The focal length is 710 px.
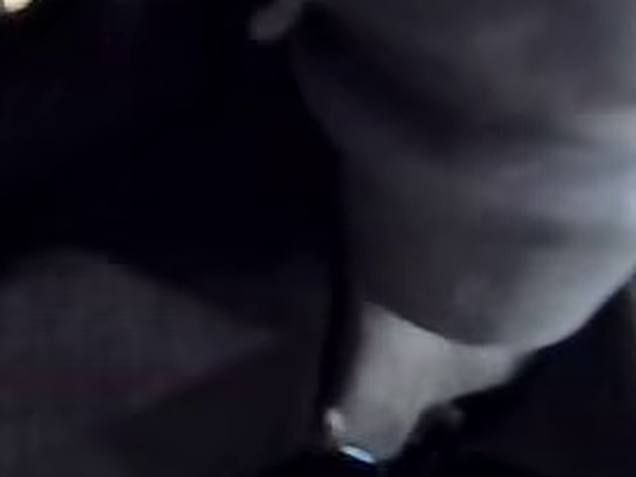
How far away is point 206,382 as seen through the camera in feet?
0.245

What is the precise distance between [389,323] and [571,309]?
17 millimetres

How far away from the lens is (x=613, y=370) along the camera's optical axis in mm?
84

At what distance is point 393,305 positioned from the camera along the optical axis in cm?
7.6

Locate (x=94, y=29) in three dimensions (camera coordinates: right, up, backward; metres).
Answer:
(-0.026, 0.024, -0.079)

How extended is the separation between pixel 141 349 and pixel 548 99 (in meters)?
0.044

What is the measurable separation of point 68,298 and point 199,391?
0.017 m

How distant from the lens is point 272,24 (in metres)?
0.083

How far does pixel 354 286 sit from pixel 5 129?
0.157 ft

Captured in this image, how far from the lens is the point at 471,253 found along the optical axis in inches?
2.66

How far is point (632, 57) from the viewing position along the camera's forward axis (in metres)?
0.053

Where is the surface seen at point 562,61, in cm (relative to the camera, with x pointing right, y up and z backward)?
(1.7, 1.2, -5.4)

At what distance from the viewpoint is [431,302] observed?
0.242 ft

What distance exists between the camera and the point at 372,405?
82 millimetres

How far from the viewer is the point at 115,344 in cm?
7.0

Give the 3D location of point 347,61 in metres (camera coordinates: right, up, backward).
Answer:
(0.002, 0.015, -0.062)
